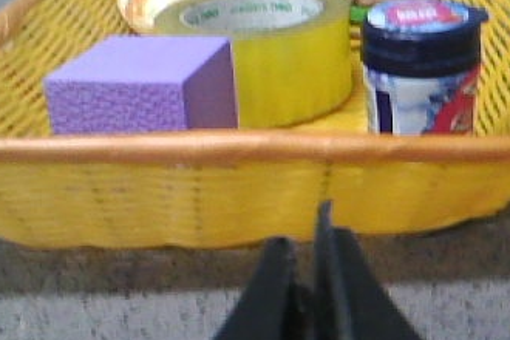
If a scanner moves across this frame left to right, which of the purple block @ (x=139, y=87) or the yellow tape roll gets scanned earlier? The purple block
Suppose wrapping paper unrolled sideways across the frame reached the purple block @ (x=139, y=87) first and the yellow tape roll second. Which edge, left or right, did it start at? Left
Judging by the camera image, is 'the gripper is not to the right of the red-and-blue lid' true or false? True
